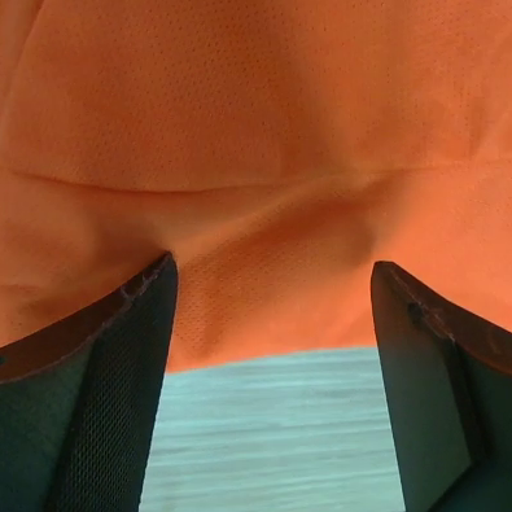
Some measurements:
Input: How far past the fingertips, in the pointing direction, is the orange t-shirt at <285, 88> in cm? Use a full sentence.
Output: Depth-wise, along the approach, the orange t-shirt at <285, 88> lies in front of the fingers by 2.1 cm.
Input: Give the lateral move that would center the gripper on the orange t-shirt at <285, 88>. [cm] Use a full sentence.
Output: The lateral move that lines the hand up with the orange t-shirt at <285, 88> is 0.3 cm to the right.
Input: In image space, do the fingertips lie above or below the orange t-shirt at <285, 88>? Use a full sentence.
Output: The fingertips appear below the orange t-shirt at <285, 88> in the picture.
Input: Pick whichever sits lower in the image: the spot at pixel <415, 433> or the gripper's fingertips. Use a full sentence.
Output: In the image, the spot at pixel <415, 433> appears lower than the gripper's fingertips.
